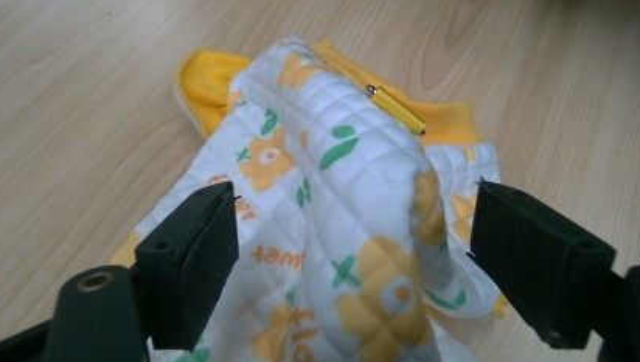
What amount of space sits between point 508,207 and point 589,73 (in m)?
0.19

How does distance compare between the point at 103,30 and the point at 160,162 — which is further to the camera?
the point at 103,30

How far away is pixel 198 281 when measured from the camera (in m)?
0.07

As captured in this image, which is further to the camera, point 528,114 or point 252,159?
point 528,114

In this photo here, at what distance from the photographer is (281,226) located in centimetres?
12.4

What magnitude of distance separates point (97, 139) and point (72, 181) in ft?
0.09

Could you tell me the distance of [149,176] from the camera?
181 mm

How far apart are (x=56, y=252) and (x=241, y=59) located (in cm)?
13.9

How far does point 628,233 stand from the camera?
0.567ft

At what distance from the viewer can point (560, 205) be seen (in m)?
0.18

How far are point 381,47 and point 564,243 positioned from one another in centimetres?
18.0

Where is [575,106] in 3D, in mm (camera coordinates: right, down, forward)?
(154, -45, 202)

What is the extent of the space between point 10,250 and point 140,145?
0.08 m

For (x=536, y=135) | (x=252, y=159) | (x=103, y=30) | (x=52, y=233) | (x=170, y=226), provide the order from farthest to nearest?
(x=103, y=30) > (x=536, y=135) > (x=52, y=233) > (x=252, y=159) > (x=170, y=226)

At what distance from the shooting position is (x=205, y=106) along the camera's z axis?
183mm

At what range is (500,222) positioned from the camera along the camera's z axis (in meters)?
0.09

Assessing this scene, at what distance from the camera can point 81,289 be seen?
2.33 inches

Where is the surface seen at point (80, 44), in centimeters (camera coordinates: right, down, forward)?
(-15.5, -8.8, 21.7)

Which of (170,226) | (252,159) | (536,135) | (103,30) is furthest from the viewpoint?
(103,30)

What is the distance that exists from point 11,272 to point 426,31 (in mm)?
269

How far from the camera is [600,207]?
0.584 ft

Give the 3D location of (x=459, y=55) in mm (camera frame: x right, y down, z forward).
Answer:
(89, -81, 216)

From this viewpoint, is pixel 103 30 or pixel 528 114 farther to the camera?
pixel 103 30
